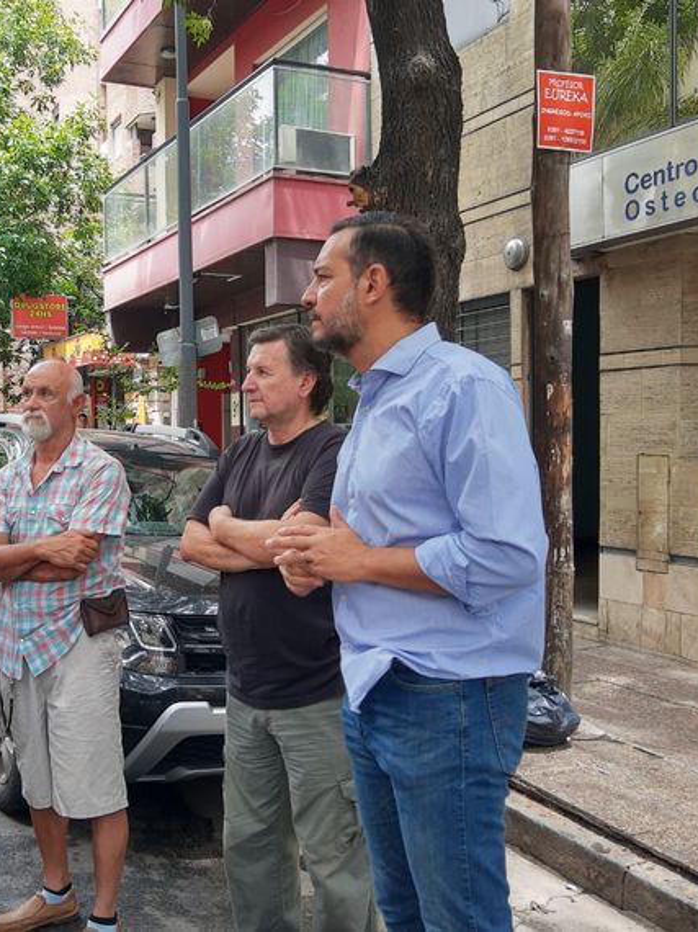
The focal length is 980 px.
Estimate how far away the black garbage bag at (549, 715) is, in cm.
491.8
